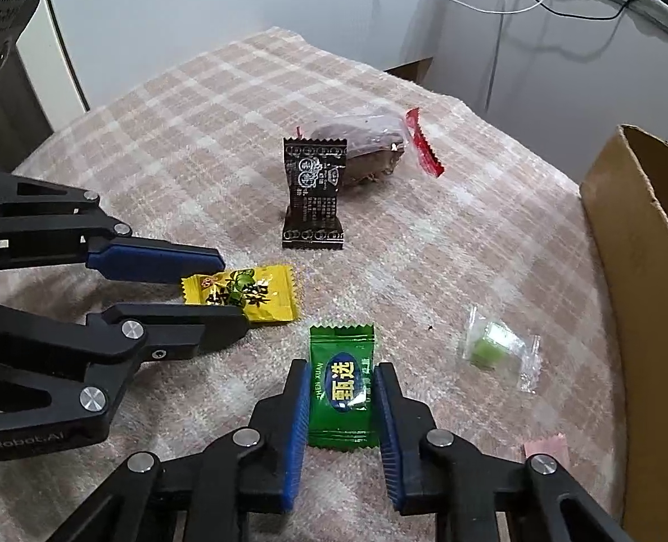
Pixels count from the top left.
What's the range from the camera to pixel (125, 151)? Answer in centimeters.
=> 20.4
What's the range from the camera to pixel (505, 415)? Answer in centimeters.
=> 11.7
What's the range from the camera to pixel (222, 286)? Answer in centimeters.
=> 13.7
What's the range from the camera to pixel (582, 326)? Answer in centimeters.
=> 13.8
